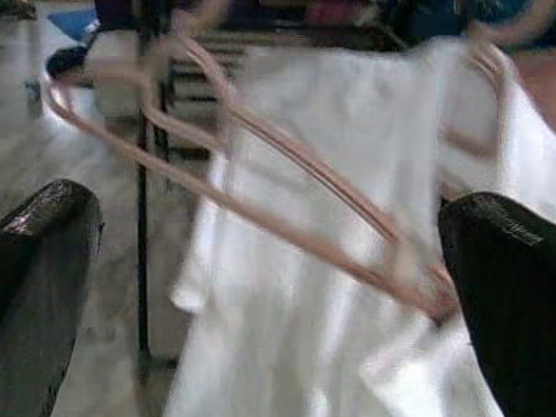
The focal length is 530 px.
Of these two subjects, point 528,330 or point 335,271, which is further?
point 335,271

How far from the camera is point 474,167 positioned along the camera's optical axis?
0.366 meters

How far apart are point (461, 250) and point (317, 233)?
1.222 ft

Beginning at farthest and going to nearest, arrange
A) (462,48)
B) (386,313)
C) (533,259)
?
(386,313), (462,48), (533,259)

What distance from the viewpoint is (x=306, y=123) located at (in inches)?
17.57

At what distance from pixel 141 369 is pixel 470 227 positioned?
3.232 feet

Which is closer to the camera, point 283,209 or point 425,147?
point 425,147

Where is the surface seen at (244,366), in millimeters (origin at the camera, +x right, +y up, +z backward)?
(-38, -174, -589)

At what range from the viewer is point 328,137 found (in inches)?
17.19

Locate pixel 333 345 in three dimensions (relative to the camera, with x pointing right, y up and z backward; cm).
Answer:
(4.8, -12.0, -47.4)

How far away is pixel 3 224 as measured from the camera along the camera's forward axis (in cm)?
7.7

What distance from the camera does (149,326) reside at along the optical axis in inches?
41.84

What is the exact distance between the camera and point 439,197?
0.396m

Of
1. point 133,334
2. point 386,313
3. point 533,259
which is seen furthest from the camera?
point 133,334

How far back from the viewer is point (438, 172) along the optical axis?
1.280 ft

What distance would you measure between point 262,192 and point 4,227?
1.387ft

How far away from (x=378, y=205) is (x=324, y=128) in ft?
0.249

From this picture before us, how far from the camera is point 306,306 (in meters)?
0.500

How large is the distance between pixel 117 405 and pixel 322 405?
559 millimetres

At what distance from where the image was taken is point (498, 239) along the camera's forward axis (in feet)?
0.285

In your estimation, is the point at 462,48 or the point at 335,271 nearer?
the point at 462,48

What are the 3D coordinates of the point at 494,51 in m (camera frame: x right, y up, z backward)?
(0.134, 0.098, -0.336)

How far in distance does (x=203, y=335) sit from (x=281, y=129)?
10.55 inches
